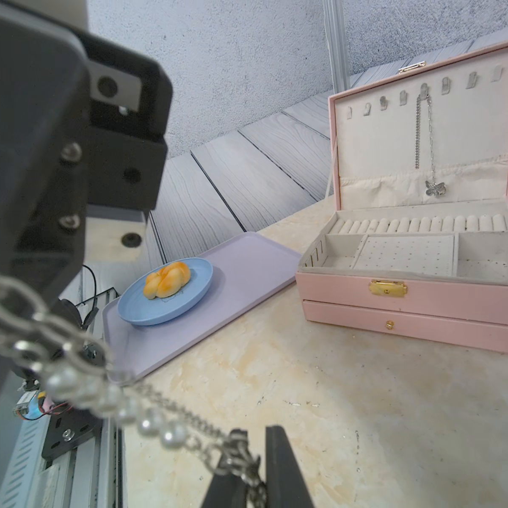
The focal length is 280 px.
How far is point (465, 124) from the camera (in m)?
0.363
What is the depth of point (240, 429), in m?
0.299
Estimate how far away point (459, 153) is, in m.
0.376
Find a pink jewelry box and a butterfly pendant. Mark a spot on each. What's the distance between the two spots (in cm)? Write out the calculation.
Pink jewelry box: at (410, 291), depth ≈ 29.5 cm
Butterfly pendant: at (434, 189), depth ≈ 39.7 cm
Offset across the image ≈ 15.4 cm
Depth offset = 39.7 - 29.5 = 10.2 cm
Straight-line distance = √(offset across the image² + depth offset²) = √(15.4² + 10.2²) = 18.5 cm
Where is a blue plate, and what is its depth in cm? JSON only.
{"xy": [134, 307], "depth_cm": 54.9}
